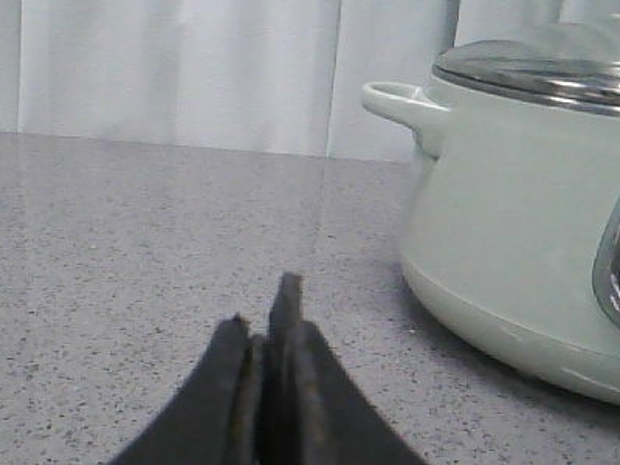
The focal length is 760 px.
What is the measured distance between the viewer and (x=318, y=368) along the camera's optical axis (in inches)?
4.13

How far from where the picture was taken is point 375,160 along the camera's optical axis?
2.605 feet

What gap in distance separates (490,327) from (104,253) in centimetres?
24.2

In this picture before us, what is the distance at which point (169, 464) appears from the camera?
0.076m

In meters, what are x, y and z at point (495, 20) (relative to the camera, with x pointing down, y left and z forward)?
(-0.207, -0.181, 0.747)

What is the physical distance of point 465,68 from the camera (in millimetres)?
362

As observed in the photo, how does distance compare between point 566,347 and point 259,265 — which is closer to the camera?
point 566,347

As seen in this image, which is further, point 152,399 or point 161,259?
point 161,259

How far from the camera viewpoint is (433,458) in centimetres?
29.8

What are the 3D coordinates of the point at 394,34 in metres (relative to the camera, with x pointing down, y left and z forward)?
(-0.196, -0.083, 0.750)

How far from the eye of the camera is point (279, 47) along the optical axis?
0.752 m

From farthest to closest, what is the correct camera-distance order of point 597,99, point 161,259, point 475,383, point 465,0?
point 465,0 > point 161,259 > point 475,383 > point 597,99

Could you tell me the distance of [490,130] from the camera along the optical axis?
1.112 feet

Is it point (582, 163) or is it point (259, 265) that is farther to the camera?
point (259, 265)

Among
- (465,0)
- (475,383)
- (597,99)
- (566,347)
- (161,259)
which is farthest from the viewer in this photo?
(465,0)

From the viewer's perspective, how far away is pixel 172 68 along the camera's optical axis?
752 mm

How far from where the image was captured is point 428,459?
29.6cm

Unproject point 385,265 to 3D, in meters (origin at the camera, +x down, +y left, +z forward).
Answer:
(0.021, -0.049, 0.496)

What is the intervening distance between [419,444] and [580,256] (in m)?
0.099

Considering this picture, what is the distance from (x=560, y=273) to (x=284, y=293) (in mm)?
211

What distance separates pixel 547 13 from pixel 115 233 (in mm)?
497

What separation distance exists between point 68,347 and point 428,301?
0.573 ft

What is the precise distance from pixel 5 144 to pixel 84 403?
0.478m
